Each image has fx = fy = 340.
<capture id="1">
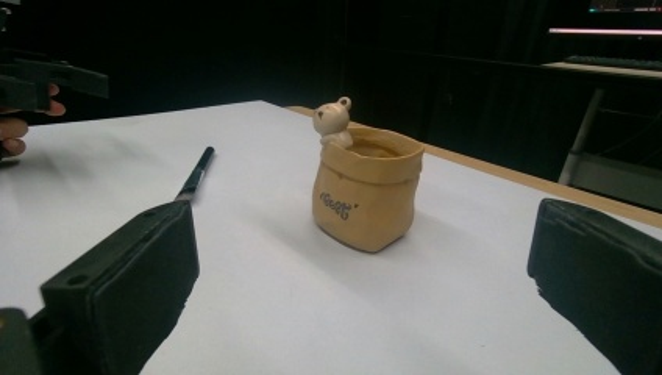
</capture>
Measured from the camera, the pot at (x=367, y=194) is 9.4 inches away.
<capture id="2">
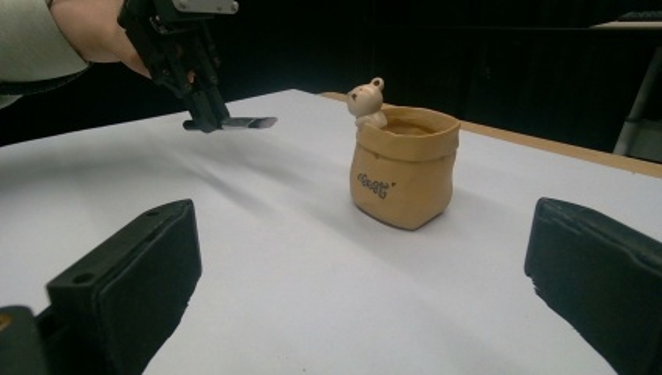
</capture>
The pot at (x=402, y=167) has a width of 3.0 inches.
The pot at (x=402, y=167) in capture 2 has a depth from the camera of 9.5 inches.
